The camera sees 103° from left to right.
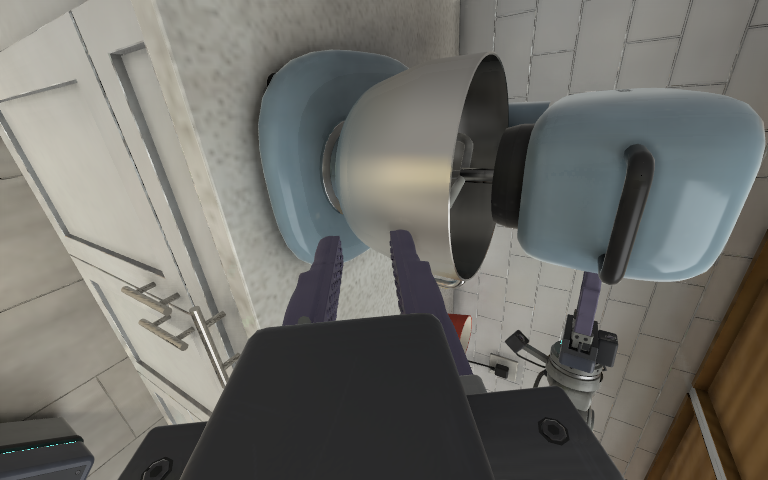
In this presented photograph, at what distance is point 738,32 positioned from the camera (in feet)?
1.584

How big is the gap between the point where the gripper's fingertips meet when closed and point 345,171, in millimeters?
110

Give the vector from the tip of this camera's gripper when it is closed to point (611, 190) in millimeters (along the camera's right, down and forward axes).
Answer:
(146, -33, 15)

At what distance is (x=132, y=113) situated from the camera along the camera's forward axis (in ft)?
1.080

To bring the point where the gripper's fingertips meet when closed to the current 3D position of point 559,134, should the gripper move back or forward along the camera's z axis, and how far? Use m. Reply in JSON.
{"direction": "forward", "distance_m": 0.025}

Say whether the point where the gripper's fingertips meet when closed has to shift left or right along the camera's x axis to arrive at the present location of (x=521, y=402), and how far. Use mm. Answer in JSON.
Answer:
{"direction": "right", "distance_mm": 36}

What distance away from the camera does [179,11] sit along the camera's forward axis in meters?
0.219

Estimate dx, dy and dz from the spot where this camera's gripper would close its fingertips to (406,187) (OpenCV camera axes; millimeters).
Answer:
(26, -41, 51)

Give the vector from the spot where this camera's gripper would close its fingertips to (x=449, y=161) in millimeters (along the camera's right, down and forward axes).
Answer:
(53, -55, 32)

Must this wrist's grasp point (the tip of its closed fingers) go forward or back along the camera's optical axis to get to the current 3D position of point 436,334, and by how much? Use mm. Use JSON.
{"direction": "back", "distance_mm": 123}

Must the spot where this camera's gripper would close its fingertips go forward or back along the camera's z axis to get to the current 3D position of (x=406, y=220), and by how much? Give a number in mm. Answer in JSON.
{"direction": "forward", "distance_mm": 62}

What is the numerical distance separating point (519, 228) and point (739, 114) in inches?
4.88

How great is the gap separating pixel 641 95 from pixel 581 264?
0.121m

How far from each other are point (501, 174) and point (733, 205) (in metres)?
0.126

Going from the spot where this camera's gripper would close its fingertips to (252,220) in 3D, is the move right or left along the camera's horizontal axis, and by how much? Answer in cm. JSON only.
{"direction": "left", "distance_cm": 11.8}

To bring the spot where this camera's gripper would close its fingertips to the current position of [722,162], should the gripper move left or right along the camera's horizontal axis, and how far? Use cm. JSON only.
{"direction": "right", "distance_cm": 18.4}

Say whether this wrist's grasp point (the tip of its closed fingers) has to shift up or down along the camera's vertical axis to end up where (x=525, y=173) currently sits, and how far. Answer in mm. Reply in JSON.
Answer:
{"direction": "up", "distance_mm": 50}

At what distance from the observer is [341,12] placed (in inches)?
14.06

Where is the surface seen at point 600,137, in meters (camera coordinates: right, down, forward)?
(0.127, -0.060, 0.180)

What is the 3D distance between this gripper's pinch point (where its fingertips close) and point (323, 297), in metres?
0.060
